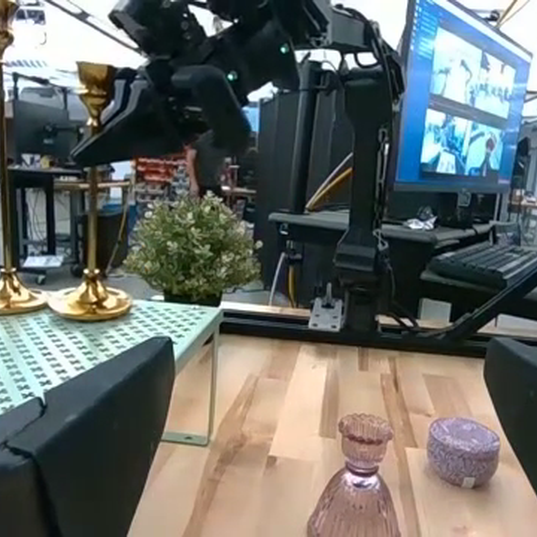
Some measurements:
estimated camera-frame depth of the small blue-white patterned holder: 16.3 in
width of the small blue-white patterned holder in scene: 2.4 in
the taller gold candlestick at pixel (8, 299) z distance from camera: 13.2 in
